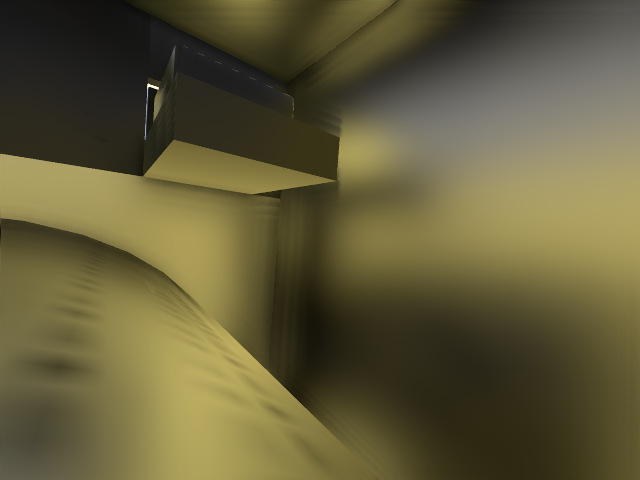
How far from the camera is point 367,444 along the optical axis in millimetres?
310

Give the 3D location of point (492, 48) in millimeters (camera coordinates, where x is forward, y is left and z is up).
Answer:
(222, -150, 167)

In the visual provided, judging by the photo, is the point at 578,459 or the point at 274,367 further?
the point at 274,367

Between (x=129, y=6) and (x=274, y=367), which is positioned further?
(x=274, y=367)

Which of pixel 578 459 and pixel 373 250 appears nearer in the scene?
pixel 578 459

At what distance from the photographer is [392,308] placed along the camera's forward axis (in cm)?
29.0

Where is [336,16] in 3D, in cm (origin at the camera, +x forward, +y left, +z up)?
(32.6, -2.1, 28.6)

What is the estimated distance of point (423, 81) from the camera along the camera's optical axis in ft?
0.890

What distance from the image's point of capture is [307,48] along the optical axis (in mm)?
387

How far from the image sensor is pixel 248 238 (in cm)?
45.6

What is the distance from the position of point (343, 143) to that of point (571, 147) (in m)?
0.242

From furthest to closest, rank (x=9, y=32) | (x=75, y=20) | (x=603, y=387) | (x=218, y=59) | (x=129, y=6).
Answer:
1. (x=218, y=59)
2. (x=129, y=6)
3. (x=75, y=20)
4. (x=9, y=32)
5. (x=603, y=387)

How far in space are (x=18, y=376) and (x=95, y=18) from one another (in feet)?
1.491

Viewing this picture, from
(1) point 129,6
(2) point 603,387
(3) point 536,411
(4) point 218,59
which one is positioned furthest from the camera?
(4) point 218,59

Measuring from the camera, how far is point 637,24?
0.161m

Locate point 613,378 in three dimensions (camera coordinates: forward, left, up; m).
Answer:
(0.163, -0.187, -0.088)

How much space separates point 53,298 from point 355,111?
0.353m

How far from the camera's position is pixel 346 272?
1.141ft

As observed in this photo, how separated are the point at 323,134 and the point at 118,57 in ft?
0.968

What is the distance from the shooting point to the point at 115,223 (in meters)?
0.337

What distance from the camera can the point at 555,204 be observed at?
0.187 metres

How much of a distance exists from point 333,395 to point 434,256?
0.246m

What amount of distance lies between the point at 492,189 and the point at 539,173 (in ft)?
0.104
